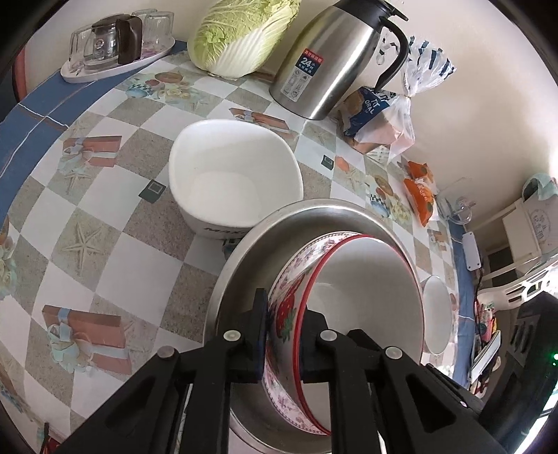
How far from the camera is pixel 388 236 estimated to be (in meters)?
0.204

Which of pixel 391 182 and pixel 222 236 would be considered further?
pixel 391 182

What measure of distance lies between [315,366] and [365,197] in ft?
0.998

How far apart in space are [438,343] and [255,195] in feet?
1.087

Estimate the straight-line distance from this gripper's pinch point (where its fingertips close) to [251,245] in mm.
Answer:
36

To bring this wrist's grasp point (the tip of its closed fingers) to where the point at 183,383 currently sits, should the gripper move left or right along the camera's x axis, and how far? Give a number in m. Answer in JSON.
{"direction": "left", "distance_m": 0.034}

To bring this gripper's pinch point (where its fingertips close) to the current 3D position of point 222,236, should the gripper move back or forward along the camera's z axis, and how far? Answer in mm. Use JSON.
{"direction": "forward", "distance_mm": 48}

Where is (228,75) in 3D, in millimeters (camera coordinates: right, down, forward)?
(-85, -286, 284)

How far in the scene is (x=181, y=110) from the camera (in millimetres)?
233

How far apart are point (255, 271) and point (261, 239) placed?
22 millimetres

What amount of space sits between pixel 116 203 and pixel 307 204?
0.594 ft

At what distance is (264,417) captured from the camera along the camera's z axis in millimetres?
105

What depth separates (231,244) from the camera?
0.660ft

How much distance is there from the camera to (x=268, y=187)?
0.210 metres

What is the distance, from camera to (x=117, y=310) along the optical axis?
134 millimetres

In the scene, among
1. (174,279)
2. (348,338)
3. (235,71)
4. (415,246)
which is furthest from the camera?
(415,246)

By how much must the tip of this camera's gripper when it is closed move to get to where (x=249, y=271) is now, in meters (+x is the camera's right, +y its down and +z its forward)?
(-0.018, -0.015, 0.007)

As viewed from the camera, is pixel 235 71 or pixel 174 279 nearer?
pixel 174 279

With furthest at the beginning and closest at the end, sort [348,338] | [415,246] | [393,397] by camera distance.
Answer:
[415,246] → [348,338] → [393,397]

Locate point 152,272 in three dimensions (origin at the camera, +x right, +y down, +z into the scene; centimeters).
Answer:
(-10.8, 2.8, 16.0)

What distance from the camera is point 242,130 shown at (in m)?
0.183

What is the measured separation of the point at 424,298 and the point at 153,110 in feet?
1.569

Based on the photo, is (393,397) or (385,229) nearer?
(393,397)

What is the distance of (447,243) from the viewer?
42.3 centimetres

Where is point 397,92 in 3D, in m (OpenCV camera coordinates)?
(0.212, -0.264, 0.270)

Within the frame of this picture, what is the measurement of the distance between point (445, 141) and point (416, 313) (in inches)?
21.41

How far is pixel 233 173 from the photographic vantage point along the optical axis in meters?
0.225
